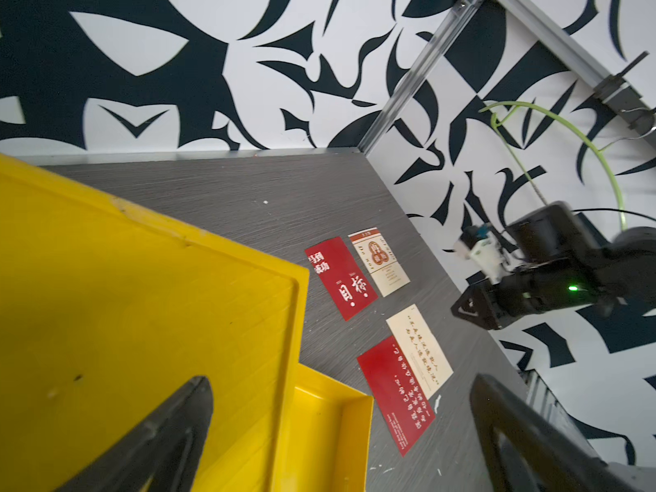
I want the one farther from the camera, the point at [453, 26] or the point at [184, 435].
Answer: the point at [453, 26]
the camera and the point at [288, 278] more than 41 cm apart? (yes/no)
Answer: no
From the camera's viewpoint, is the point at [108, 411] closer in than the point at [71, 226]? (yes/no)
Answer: yes
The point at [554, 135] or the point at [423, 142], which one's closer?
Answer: the point at [554, 135]
